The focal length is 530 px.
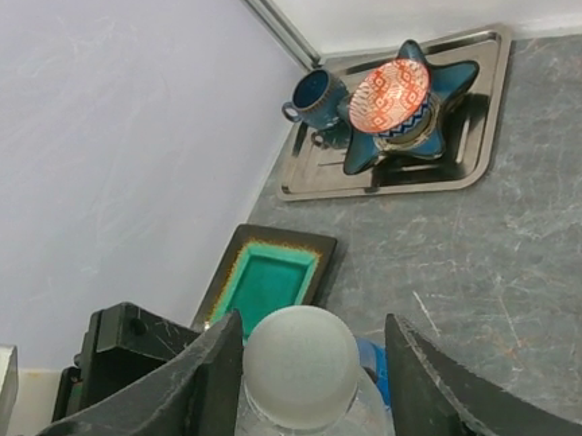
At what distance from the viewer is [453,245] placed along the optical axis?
60.9 centimetres

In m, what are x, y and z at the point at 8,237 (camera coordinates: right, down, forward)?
(-0.365, 0.026, 0.699)

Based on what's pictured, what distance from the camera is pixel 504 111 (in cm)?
65.4

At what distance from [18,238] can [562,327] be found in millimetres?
662

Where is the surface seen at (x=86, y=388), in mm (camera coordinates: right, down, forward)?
(-76, 64, 196)

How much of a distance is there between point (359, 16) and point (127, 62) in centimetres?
36.3

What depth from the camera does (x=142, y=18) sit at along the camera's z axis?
78.9 cm

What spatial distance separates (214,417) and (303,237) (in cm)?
64.4

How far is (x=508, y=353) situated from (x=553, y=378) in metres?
0.049

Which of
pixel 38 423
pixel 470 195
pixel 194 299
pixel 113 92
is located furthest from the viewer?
pixel 194 299

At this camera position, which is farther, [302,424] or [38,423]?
[38,423]

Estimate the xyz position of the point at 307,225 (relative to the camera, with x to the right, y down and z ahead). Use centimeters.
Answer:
(2.6, 1.2, 77.9)

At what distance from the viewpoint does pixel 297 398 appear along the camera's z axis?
13.7 cm

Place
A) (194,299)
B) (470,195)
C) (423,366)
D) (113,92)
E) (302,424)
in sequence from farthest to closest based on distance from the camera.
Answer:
(194,299) > (113,92) > (470,195) > (302,424) > (423,366)

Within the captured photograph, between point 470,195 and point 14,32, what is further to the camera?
point 14,32

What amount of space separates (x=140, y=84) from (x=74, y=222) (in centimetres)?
22.4

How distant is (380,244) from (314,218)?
0.131 m

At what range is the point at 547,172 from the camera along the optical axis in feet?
1.893

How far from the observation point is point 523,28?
696 millimetres

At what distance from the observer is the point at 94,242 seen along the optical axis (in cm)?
77.9

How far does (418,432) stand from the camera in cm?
9.3

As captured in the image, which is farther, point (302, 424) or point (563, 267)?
point (563, 267)

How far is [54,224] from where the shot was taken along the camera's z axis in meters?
0.736
